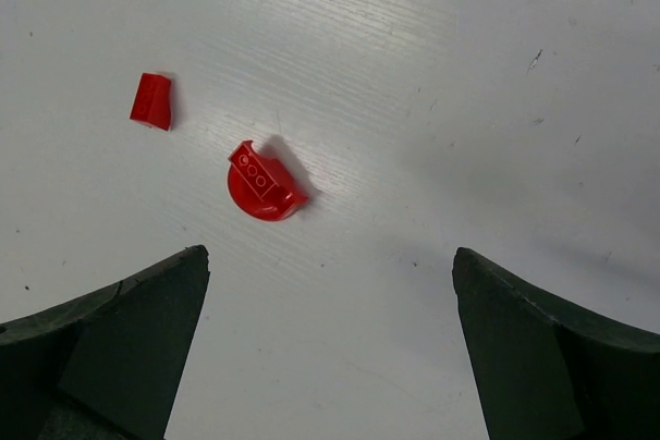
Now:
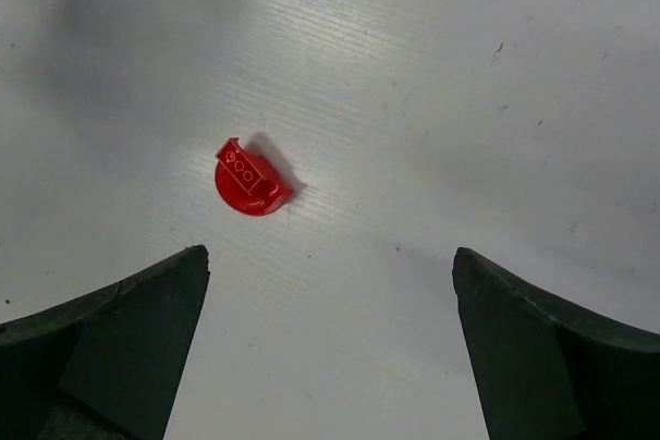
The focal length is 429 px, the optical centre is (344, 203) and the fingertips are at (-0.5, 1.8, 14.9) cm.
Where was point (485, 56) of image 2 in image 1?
[520, 63]
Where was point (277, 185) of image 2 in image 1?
[290, 192]
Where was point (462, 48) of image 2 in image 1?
[495, 54]
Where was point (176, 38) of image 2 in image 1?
[191, 32]
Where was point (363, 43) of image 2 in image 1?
[387, 44]
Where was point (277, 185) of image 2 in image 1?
[291, 191]
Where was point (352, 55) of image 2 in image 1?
[375, 56]
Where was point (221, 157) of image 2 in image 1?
[234, 160]
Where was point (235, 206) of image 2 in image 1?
[248, 210]
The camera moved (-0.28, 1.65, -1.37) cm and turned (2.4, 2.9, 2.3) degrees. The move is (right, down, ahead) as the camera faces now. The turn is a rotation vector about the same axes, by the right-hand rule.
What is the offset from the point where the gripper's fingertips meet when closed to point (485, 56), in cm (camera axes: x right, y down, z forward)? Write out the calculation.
Match in image 1: (520, 63)
Lens distortion: small
Without the rotation = (520, 63) rotated by (-2.4, -2.9, -2.3) degrees = (488, 79)
Shift in y = 79 - 56 = 23 px
Pixels from centre = 79 - 203 = -124 px
Depth = (focal length × move down - pixels from centre × move ahead) / shift = (429 × 1.65 - (-124) × (-1.37)) / 23 = (707.85 - 169.88) / 23 = 537.97 / 23 = 23.4 cm
Right of the camera = (x - centre x) × depth / focal length = (485 - 344) × 23.4 / 429 = 7.7 cm
Down from the camera = (y - centre y) × depth / focal length = (56 - 203) × 23.4 / 429 = -8.0 cm
Offset = (right, down, depth) - fingertips = (7.7, -8.0, 23.4) - (-0.5, 1.8, 14.9) = (8.2, -9.8, 8.5) cm
Would the fingertips close on that exact spot? no
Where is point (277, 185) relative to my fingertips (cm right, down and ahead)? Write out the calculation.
Match in image 1: (290, 192)
Lens distortion: small
Without the rotation = (290, 192) rotated by (-2.4, -2.9, -2.3) degrees = (268, 213)
Shift in y = 213 - 185 = 28 px
Pixels from centre = 213 - 203 = 10 px
Depth = (focal length × move down - pixels from centre × move ahead) / shift = (429 × 1.65 - 10 × (-1.37)) / 28 = (707.85 - (-13.7)) / 28 = 721.55 / 28 = 25.8 cm
Right of the camera = (x - centre x) × depth / focal length = (277 - 344) × 25.8 / 429 = -4.0 cm
Down from the camera = (y - centre y) × depth / focal length = (185 - 203) × 25.8 / 429 = -1.1 cm
Offset = (right, down, depth) - fingertips = (-4.0, -1.1, 25.8) - (-0.5, 1.8, 14.9) = (-3.5, -2.9, 10.9) cm
Would the fingertips close on that exact spot? no
